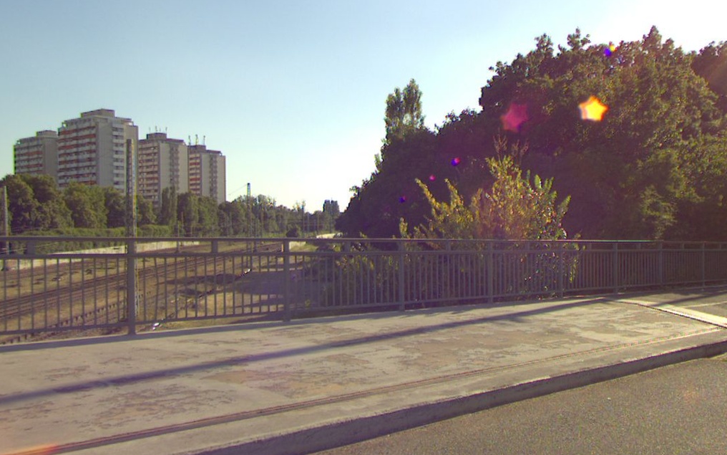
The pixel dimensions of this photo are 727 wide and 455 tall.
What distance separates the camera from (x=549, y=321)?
35.5 ft

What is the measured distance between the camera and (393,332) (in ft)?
30.7

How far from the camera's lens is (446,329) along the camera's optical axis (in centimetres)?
971

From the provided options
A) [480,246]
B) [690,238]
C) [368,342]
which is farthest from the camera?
[690,238]

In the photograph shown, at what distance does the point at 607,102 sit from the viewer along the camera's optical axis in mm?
24081

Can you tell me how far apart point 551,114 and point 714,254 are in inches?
274

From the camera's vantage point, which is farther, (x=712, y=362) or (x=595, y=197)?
(x=595, y=197)

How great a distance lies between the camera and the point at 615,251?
16.6 meters

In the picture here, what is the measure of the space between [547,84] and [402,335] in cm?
1756

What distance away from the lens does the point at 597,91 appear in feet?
78.7

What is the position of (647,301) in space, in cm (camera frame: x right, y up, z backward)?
(561, -140, -1423)

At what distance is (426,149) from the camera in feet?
85.7

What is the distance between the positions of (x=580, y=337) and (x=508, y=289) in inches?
191

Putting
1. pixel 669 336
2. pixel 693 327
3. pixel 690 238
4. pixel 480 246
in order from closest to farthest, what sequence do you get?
pixel 669 336
pixel 693 327
pixel 480 246
pixel 690 238

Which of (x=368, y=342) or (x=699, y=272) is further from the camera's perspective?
(x=699, y=272)

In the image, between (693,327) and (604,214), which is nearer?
(693,327)

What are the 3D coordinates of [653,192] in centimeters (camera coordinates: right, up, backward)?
(821, 95, -2044)

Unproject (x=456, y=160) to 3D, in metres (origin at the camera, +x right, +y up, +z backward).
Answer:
(3.41, 2.36, -26.42)

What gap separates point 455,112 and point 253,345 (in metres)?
21.6

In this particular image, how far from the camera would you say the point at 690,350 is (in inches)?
355

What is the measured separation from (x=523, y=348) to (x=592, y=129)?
17.1 meters

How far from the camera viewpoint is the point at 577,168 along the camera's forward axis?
21.2 meters

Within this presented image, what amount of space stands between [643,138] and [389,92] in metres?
28.7
